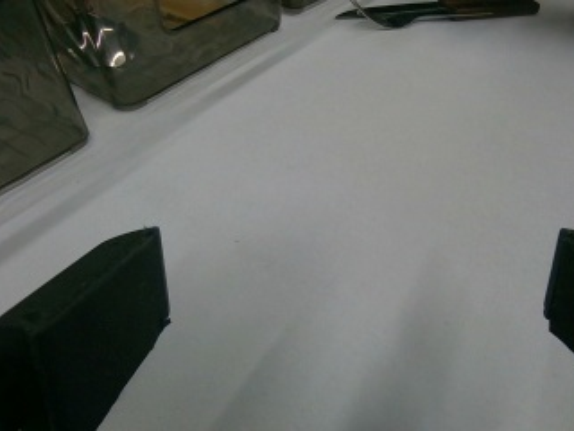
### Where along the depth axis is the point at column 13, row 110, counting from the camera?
~16.5 cm

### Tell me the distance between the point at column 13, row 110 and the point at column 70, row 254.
~6.2 cm

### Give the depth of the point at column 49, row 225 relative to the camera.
~16.9 cm

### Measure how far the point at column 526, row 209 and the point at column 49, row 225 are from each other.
~21.9 cm

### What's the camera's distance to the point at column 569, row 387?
~12.9 cm

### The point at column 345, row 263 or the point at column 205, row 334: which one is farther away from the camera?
the point at column 345, row 263

